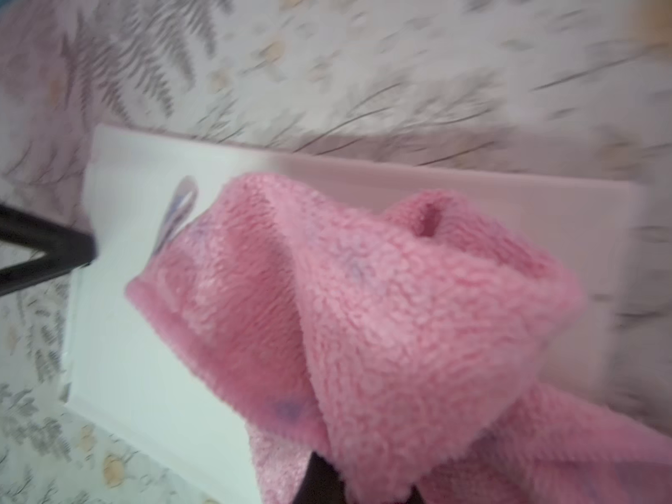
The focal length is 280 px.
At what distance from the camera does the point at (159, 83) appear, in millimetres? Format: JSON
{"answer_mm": 169}

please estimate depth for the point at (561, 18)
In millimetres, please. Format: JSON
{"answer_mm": 89}

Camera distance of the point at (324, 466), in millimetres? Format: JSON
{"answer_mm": 65}

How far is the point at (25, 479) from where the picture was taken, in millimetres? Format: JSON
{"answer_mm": 213}

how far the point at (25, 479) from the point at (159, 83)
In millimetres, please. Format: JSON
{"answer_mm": 267}

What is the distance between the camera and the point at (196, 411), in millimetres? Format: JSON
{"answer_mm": 150}

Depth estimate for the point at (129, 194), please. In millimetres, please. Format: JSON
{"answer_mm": 177}

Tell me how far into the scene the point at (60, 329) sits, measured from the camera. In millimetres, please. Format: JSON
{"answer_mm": 202}

